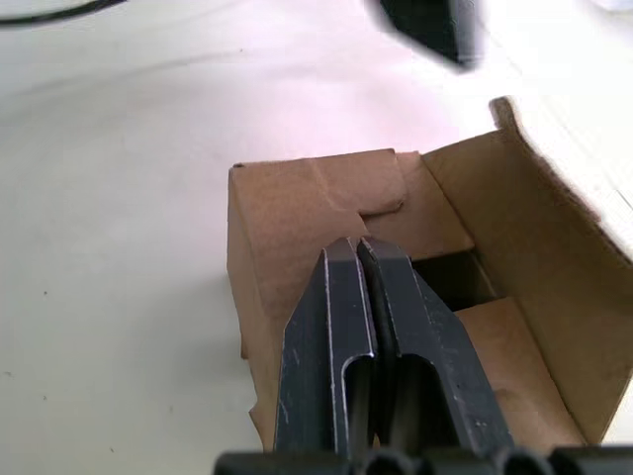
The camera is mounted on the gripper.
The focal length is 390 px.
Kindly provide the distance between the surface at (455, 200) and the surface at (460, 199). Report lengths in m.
around 0.002m
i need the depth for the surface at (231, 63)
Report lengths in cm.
around 24.4cm
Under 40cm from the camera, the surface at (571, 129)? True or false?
true
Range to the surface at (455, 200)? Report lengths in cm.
around 12.1cm
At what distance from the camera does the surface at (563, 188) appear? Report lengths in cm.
around 7.9cm
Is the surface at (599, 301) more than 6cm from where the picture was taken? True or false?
true
